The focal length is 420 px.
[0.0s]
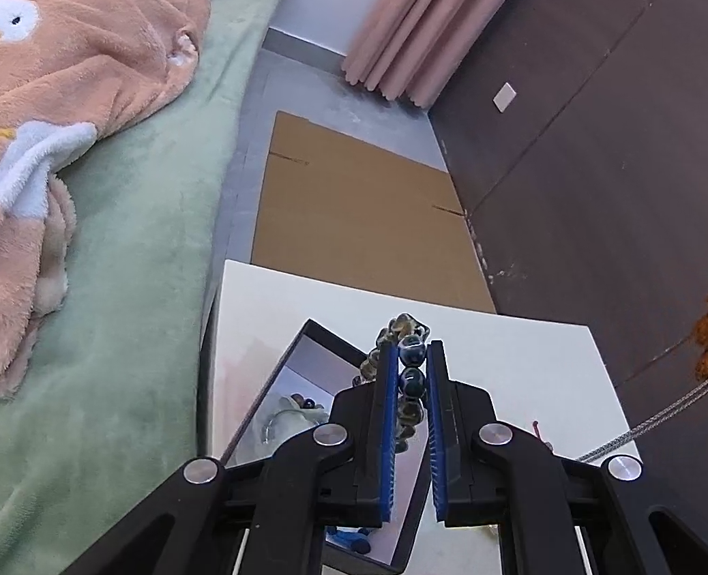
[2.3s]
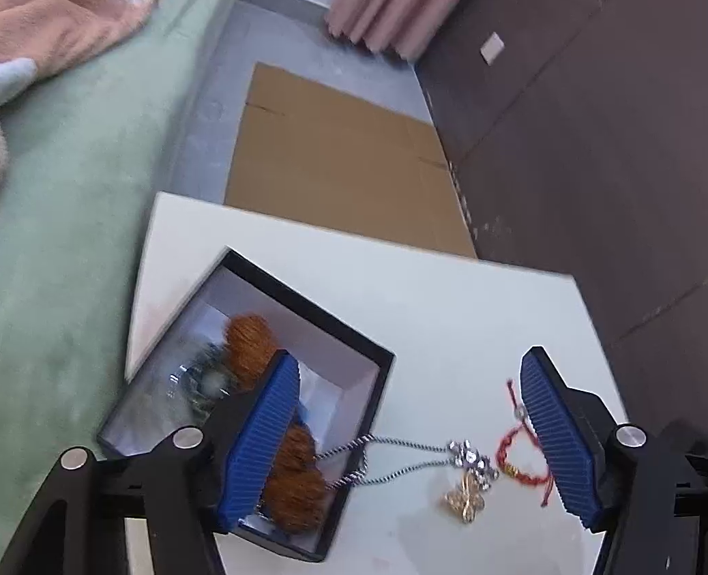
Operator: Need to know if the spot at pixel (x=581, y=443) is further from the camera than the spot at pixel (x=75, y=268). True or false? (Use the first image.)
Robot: true
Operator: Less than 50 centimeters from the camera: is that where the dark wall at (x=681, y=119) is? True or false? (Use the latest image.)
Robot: false
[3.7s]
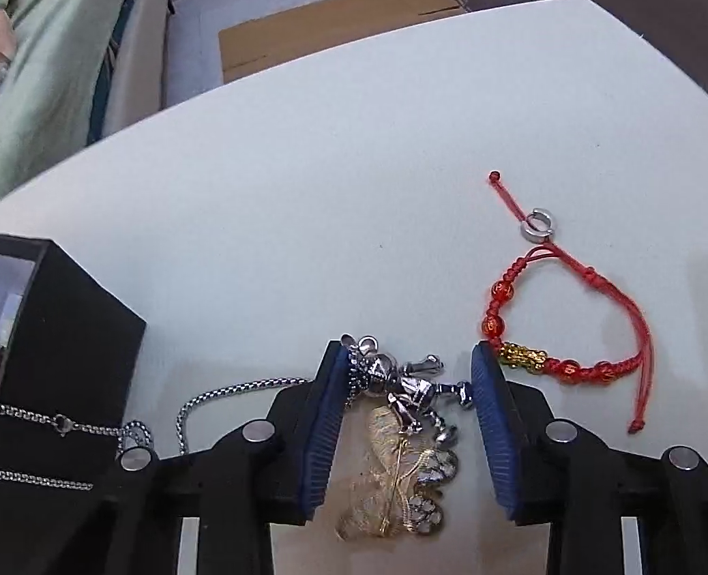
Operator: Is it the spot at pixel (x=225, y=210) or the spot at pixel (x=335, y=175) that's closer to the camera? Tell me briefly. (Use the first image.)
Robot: Should be the spot at pixel (x=225, y=210).
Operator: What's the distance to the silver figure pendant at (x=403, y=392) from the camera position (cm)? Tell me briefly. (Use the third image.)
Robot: 12.4 centimeters or so.
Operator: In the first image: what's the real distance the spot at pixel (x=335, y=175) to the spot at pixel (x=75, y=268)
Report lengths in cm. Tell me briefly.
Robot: approx 102.9 centimeters
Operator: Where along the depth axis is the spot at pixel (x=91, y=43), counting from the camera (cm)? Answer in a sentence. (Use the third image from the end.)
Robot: That's 29.5 centimeters.
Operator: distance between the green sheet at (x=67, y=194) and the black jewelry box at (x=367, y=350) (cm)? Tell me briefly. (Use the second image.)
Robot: roughly 22.9 centimeters
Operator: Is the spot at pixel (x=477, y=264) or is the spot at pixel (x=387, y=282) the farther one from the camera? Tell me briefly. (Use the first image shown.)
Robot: Farther: the spot at pixel (x=477, y=264)
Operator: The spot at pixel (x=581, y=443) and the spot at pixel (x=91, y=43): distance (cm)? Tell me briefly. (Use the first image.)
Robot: Approximately 63.0 centimeters.
